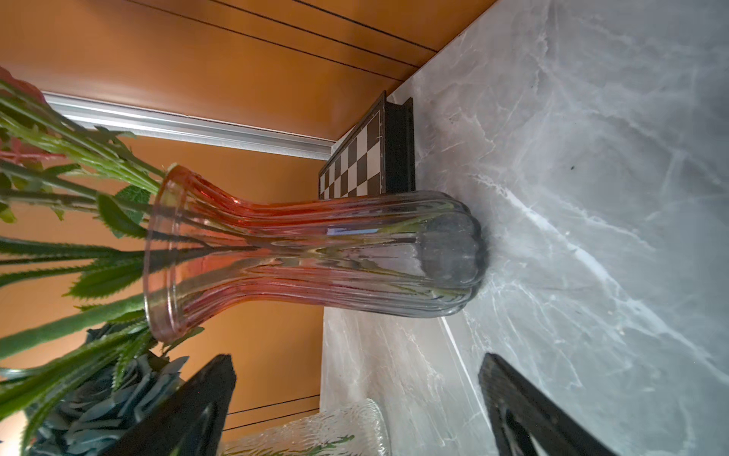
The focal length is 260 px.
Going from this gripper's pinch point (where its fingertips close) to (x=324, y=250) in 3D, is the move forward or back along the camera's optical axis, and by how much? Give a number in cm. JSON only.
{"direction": "forward", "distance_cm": 7.4}

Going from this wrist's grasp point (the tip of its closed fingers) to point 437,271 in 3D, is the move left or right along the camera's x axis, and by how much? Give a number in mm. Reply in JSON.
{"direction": "right", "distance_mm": 61}

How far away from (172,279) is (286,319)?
572 millimetres

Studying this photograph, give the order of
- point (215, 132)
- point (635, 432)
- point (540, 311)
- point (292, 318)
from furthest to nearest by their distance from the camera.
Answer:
1. point (292, 318)
2. point (215, 132)
3. point (540, 311)
4. point (635, 432)

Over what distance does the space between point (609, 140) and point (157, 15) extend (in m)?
0.41

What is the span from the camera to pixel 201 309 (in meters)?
0.14

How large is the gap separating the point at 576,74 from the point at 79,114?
0.76 meters

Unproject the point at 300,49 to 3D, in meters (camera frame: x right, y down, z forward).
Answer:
(-0.069, -0.201, 0.319)

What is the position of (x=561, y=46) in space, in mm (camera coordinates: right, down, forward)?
(127, -101, 157)

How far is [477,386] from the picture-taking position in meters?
0.20

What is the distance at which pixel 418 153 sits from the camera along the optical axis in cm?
29.2

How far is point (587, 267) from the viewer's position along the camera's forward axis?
0.14 metres

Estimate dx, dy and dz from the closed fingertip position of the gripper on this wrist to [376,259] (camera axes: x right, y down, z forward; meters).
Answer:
(0.014, -0.026, 0.086)

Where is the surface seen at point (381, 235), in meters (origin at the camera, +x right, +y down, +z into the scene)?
(0.017, 0.008, 0.179)

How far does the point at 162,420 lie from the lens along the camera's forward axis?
6.5 cm

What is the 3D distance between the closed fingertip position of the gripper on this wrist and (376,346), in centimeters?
30.0

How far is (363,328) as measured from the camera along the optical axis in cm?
41.5

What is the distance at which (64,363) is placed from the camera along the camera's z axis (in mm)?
118

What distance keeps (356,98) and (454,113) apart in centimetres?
23.3

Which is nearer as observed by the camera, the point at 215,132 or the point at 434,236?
the point at 434,236

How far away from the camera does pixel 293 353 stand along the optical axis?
663 millimetres

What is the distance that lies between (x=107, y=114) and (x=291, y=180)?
373 mm

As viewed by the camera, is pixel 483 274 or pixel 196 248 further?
pixel 483 274

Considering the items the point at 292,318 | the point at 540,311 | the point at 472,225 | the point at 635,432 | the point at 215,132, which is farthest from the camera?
the point at 292,318

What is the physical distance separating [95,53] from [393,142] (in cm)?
41.8

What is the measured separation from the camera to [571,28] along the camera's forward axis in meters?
0.15

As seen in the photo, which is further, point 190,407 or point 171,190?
point 171,190
